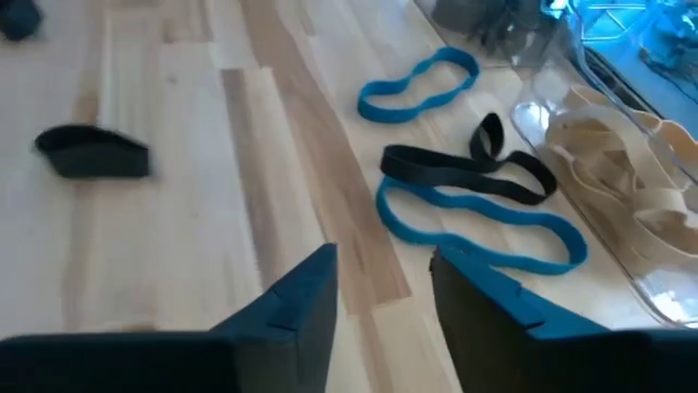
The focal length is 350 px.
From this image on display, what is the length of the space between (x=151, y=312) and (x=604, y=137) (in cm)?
33.6

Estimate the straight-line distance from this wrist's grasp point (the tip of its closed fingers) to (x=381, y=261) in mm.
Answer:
123

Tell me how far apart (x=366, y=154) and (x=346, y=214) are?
0.195 ft

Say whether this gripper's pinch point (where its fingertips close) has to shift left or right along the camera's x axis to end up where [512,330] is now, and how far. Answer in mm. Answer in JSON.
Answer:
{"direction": "right", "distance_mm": 17}

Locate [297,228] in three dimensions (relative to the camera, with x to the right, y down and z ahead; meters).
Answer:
(-0.038, 0.021, 0.231)

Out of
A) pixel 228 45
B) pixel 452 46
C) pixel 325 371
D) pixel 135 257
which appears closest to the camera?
pixel 325 371

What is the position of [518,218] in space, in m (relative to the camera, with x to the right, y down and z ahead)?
(0.122, 0.017, 0.265)

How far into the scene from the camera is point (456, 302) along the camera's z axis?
84 mm

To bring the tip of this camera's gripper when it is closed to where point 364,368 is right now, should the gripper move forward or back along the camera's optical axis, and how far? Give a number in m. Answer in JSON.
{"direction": "forward", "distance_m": 0.082}

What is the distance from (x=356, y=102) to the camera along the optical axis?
1.027 feet

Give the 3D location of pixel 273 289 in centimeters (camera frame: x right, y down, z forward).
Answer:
(-1.7, 1.9, 7.2)

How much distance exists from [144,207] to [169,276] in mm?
51

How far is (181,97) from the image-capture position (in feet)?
0.91

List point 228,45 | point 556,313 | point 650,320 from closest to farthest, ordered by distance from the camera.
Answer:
point 556,313, point 650,320, point 228,45

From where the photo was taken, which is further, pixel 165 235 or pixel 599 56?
pixel 599 56

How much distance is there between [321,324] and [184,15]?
0.37 meters

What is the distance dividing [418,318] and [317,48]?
0.878 feet

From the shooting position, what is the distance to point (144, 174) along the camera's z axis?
0.747 ft

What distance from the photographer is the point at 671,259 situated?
24.4 cm

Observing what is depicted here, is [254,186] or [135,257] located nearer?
[135,257]

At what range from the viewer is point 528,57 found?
0.39m

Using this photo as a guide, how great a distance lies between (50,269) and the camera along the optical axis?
7.41 inches

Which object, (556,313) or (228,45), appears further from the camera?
(228,45)

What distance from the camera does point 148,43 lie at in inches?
12.03

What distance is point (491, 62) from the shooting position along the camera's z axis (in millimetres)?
387

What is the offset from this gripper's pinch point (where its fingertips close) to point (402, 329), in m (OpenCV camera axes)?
(0.017, 0.059, 0.098)

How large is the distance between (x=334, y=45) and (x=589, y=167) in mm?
259
